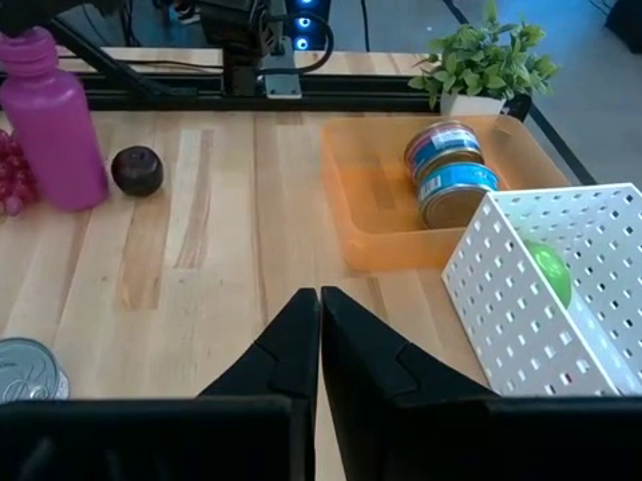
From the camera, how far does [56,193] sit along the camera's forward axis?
0.450 meters

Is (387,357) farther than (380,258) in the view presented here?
No

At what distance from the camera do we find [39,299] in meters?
0.390

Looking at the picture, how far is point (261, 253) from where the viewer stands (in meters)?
0.459

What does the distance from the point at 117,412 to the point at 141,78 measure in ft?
2.084

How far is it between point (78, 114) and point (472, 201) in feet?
1.300

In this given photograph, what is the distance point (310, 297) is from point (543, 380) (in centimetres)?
29.1

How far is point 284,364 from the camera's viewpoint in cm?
6.7

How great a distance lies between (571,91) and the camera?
2549 millimetres

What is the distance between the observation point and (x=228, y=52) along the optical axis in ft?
1.878

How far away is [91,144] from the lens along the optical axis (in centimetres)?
43.3

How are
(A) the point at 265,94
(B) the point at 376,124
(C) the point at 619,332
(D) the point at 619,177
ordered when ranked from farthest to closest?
(D) the point at 619,177, (A) the point at 265,94, (B) the point at 376,124, (C) the point at 619,332

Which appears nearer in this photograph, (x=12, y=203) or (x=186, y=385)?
(x=186, y=385)

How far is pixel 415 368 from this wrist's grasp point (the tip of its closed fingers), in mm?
44

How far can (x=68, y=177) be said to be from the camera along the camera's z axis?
43.9 centimetres

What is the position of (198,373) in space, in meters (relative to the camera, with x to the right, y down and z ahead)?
(-0.105, 0.114, 0.367)

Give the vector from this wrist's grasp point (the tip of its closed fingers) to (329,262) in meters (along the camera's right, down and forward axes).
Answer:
(0.007, 0.005, 0.353)

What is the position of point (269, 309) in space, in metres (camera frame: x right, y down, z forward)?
(-0.050, 0.066, 0.417)

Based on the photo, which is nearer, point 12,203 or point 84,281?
point 84,281

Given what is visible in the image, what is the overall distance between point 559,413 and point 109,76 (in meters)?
0.643

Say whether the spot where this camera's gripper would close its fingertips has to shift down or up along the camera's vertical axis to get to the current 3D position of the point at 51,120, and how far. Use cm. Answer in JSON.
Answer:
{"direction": "up", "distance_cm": 13.1}

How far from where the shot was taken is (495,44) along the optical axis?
0.540 metres

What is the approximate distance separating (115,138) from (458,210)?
436mm

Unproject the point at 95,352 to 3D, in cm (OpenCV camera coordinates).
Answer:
(-19.8, 9.8, 36.6)

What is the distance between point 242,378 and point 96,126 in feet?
1.995

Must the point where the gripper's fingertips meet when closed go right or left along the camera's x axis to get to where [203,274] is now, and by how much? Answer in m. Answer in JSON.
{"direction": "left", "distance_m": 0.120}

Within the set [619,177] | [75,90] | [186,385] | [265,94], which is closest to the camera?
[186,385]
